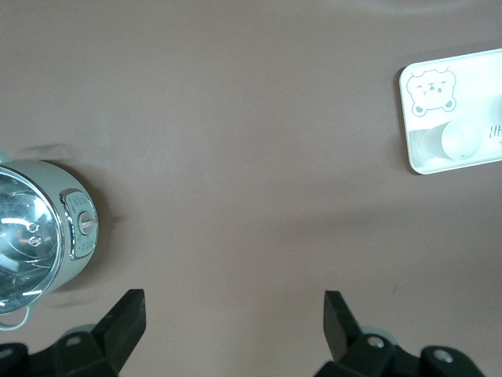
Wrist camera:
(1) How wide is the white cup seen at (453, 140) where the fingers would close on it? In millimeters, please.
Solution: My estimate is 67 mm.
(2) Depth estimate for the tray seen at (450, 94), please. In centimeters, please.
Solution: The depth is 61.1 cm.
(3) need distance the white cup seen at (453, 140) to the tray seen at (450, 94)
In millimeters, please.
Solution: Best guess: 135 mm.
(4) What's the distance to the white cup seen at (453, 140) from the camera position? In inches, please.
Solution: Looks like 21.2 in.
